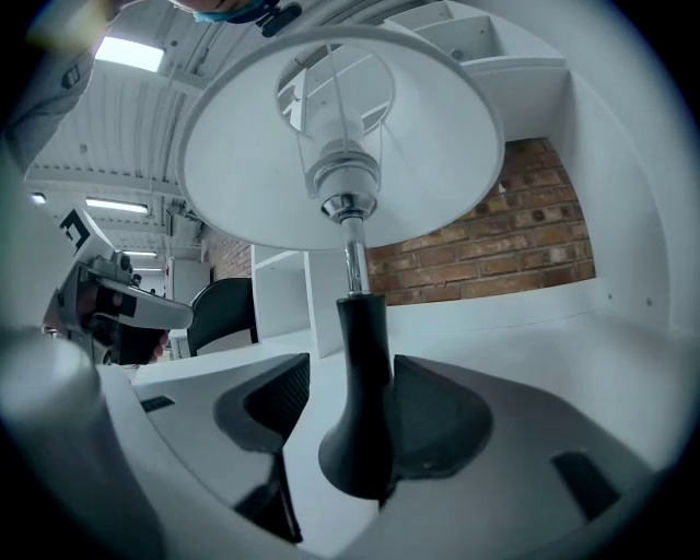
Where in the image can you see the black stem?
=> x=366, y=373
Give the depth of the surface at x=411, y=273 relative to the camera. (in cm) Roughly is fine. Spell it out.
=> Fifty-two centimetres
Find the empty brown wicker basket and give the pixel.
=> Not in view
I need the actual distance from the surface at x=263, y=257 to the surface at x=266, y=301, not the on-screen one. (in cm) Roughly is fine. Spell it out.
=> Fifteen centimetres
